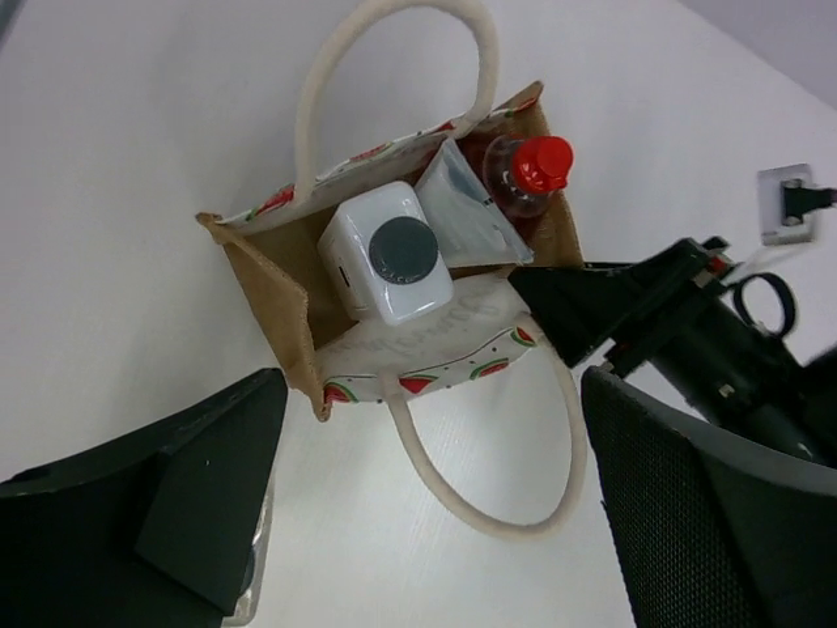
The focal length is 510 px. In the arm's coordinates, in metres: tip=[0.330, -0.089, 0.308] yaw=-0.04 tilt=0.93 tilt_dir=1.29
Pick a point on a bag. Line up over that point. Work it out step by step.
Bag: at (335, 359)
Where the gripper would land: (334, 349)
Gap right in the picture ≈ -0.002 m
Gap up in the picture ≈ -0.006 m
Picture right, in the arm's axes = (cos(yaw), sin(yaw)) = (cos(-0.04), sin(-0.04)) = (0.999, -0.040)
Picture up, in the arm's axes = (-sin(yaw), cos(yaw)) = (0.040, 0.999)
Move = gap right * picture right + gap up * picture up = -0.002 * (0.999, -0.040) + (-0.006) * (0.040, 0.999) = (-0.002, -0.006) m
New position = tip + move = (0.330, -0.089) + (-0.002, -0.006) = (0.328, -0.095) m
Length of the move = sqrt((-0.002)^2 + (-0.006)^2) = 0.006 m
Lined up already (within 0.02 m)? 0.006 < 0.02, so yes
